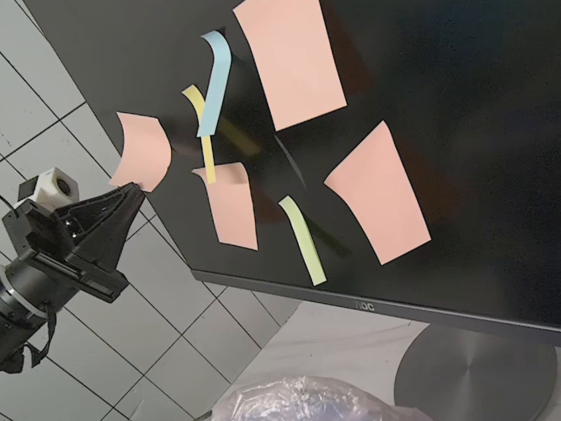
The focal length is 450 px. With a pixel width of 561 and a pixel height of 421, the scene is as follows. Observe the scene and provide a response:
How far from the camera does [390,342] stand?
0.628 m

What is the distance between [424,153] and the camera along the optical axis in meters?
0.268

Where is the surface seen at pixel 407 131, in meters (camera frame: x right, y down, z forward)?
(0.078, -0.045, 0.271)

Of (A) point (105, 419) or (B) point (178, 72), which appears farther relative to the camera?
(A) point (105, 419)

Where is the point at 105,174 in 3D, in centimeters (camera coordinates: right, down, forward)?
(-25.1, -4.4, 76.0)

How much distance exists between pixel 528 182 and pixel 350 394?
0.142 metres

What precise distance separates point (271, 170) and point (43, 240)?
0.200 m

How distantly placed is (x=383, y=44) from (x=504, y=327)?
191 mm

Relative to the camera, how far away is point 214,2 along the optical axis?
13.51 inches

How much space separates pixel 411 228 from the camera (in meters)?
0.306

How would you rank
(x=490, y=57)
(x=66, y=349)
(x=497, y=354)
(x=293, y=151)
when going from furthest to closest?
(x=66, y=349)
(x=497, y=354)
(x=293, y=151)
(x=490, y=57)

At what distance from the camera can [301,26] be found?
293 millimetres

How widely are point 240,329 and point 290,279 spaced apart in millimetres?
426

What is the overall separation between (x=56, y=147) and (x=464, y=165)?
629 millimetres

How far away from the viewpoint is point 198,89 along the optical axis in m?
0.414

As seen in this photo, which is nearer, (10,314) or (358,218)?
(358,218)

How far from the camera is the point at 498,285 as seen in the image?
272 mm

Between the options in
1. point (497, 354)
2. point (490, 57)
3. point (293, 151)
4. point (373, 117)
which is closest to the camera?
point (490, 57)

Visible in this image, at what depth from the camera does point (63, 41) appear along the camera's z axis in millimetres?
557

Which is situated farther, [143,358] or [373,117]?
[143,358]

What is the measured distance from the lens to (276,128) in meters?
0.362

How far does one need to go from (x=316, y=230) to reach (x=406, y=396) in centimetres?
26.8

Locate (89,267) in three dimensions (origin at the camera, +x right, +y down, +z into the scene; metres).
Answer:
(-0.164, 0.052, 0.444)
